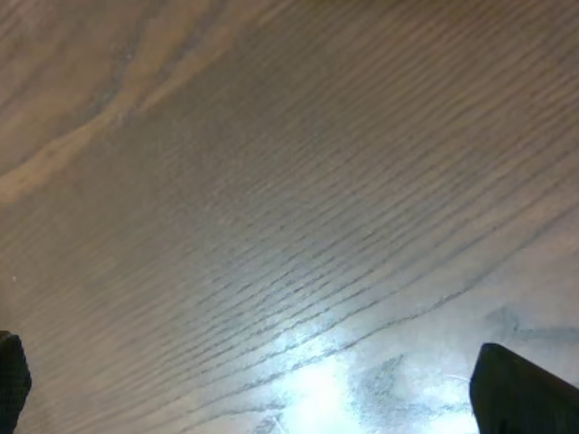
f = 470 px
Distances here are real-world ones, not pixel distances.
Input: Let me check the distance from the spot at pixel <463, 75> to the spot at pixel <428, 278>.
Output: 9.8 cm
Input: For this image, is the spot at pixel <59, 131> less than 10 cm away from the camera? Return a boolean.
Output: false
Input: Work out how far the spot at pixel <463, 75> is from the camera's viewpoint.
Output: 22.0 cm
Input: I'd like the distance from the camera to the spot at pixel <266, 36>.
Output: 22.3 cm
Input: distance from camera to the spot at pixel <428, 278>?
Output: 24.3 cm
